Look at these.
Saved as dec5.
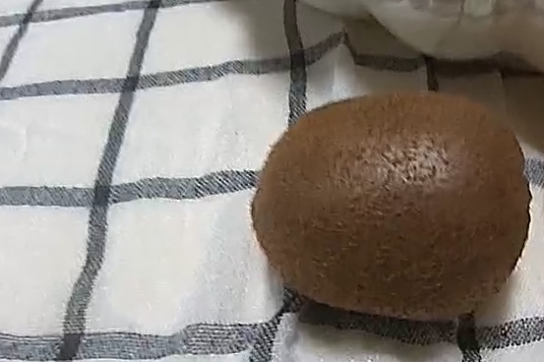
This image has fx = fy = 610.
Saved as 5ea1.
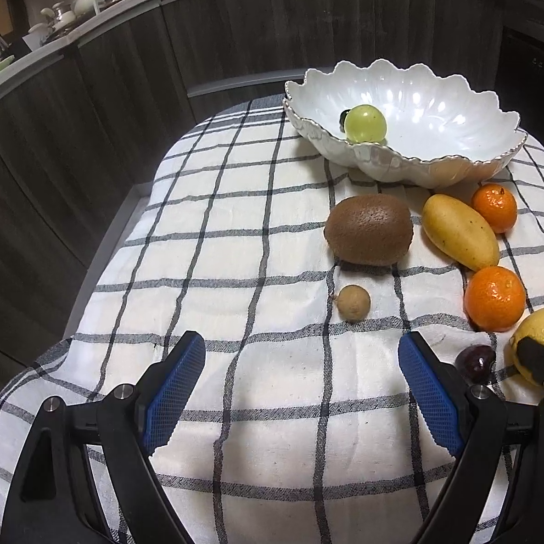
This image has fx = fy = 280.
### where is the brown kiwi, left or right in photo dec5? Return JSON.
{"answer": "right"}

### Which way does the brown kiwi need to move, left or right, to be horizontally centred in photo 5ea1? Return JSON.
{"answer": "left"}

